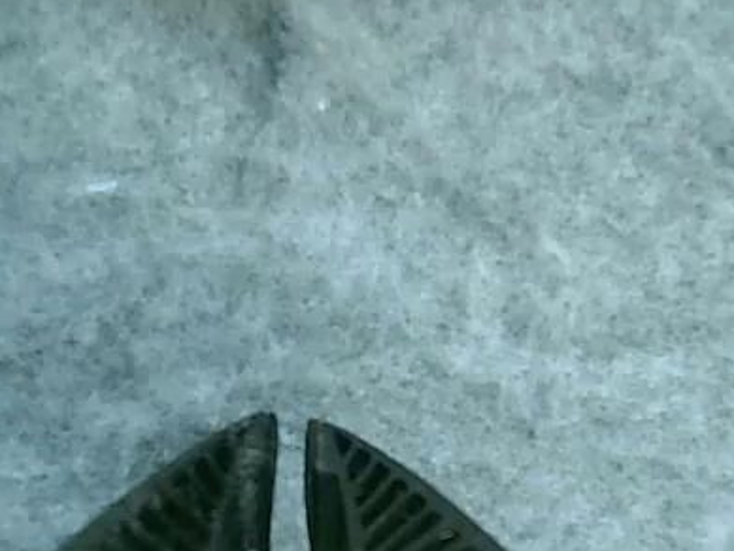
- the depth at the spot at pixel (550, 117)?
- Its depth is about 14.4 centimetres.
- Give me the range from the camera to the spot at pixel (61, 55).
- Roughly 13.7 centimetres from the viewpoint.
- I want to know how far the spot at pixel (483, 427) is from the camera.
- Depth: 13.6 centimetres.
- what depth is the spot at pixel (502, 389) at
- 13.7 centimetres from the camera.
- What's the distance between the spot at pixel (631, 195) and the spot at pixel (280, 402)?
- They're about 6.8 centimetres apart.
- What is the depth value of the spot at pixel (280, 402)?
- Estimated at 13.2 centimetres.
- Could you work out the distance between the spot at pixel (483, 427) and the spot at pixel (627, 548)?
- They're about 3.0 centimetres apart.
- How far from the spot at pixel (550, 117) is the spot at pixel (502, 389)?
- I get 4.6 centimetres.
